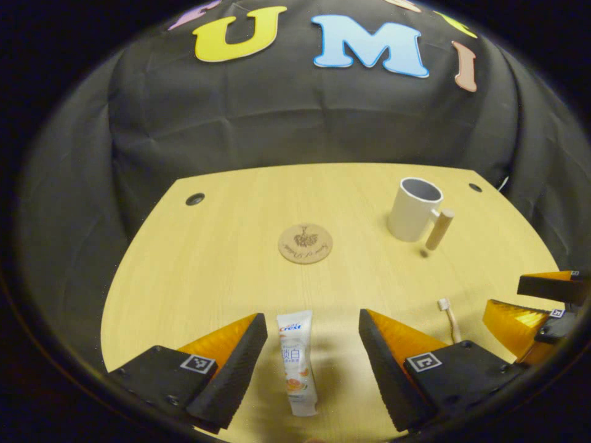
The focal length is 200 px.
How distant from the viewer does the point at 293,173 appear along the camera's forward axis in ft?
2.038

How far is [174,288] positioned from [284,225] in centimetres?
27.4

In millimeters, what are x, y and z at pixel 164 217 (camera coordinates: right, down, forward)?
(-384, -16, 484)

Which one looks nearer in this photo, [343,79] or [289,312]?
[289,312]

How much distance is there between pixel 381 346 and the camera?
3.29 inches

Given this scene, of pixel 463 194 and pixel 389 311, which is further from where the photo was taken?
pixel 463 194

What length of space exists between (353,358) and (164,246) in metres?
0.455

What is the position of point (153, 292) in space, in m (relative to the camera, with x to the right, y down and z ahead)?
(-0.282, 0.153, 0.288)

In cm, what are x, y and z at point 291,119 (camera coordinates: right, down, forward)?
(-2.1, -41.5, 62.2)

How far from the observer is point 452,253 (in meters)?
0.311

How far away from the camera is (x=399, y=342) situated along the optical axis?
83 mm

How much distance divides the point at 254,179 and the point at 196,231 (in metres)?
0.270

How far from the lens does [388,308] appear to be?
0.245 m

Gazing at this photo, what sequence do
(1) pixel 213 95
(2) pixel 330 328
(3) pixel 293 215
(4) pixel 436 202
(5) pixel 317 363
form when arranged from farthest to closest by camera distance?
(1) pixel 213 95 → (3) pixel 293 215 → (4) pixel 436 202 → (2) pixel 330 328 → (5) pixel 317 363

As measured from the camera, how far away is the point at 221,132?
658mm

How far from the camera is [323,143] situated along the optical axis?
68.3 centimetres

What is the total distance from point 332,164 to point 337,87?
1.089ft

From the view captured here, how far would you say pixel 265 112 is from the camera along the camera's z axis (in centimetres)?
60.6

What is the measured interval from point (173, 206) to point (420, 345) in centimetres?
64.6

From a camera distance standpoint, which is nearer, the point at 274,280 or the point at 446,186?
the point at 274,280

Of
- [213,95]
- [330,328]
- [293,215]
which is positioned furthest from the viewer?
[213,95]

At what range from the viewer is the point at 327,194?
0.518 meters

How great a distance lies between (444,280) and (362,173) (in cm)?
45.6
